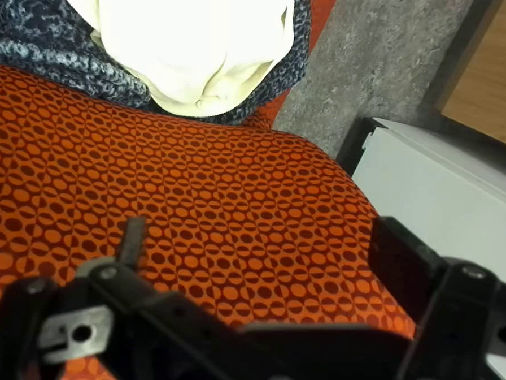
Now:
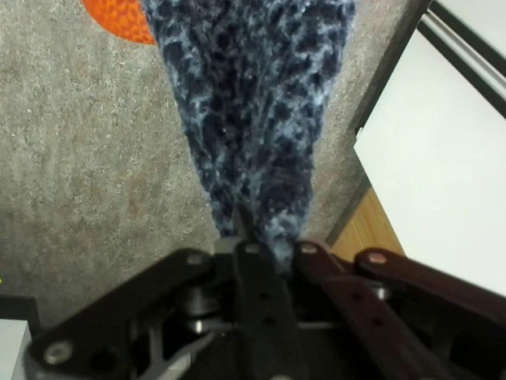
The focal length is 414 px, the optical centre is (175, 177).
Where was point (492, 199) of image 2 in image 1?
out of view
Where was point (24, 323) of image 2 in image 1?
out of view
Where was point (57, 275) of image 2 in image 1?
out of view
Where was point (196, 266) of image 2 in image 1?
on the gripper
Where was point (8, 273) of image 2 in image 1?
out of view
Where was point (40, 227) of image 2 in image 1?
out of view
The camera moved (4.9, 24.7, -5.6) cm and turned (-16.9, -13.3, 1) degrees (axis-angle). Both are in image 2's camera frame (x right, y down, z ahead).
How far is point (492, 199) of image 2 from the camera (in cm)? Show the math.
Match in image 1: out of view, so can't triangulate
Estimated depth ≈ 96.2 cm
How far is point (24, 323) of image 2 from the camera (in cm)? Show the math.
Match in image 1: out of view, so can't triangulate
Estimated depth ≈ 258.4 cm
